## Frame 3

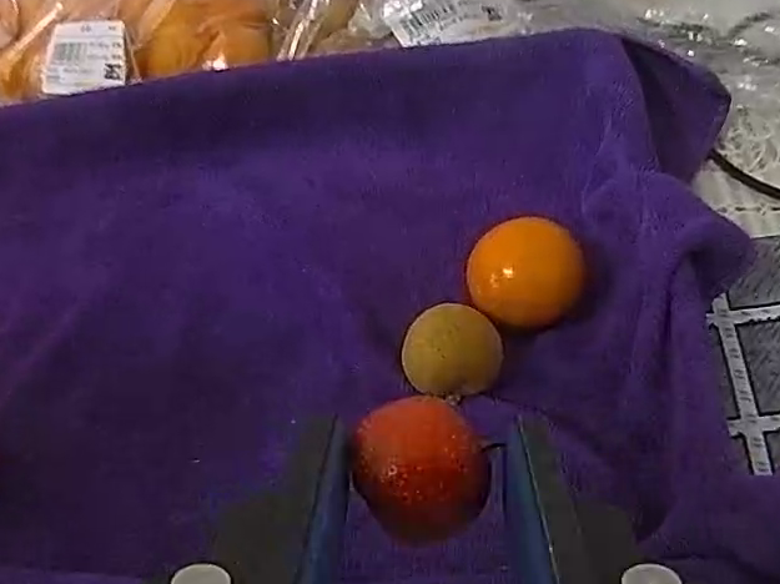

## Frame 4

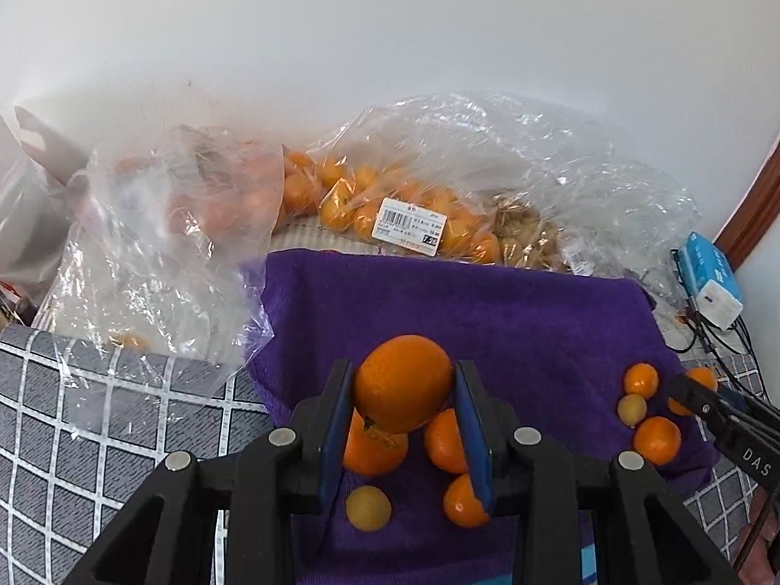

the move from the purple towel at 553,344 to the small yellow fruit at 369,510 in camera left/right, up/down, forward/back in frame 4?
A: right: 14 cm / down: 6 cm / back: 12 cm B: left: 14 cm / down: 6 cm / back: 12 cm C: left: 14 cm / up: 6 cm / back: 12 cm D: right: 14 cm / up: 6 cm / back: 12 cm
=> B
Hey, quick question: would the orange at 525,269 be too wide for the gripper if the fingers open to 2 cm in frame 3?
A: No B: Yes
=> B
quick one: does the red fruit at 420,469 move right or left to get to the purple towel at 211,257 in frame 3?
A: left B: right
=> A
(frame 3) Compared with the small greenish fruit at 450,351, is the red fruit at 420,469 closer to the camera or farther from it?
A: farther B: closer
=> B
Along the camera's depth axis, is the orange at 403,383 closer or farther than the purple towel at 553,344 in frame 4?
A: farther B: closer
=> B
